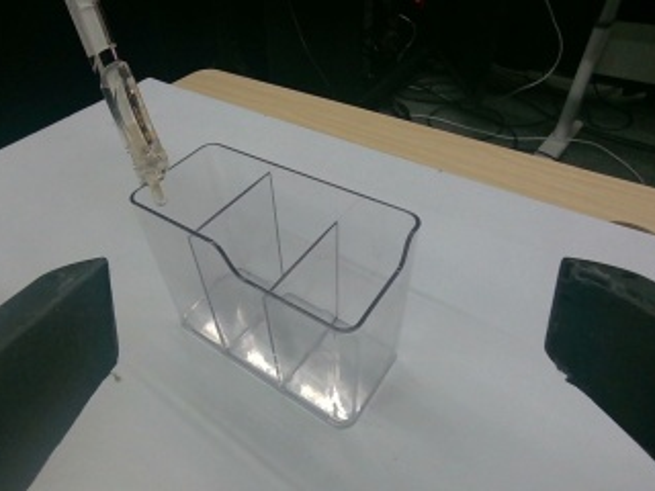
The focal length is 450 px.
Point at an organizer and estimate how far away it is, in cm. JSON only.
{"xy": [281, 250], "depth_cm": 26.3}
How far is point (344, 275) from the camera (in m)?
0.240
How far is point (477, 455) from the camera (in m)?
0.214
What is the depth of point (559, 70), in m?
1.703
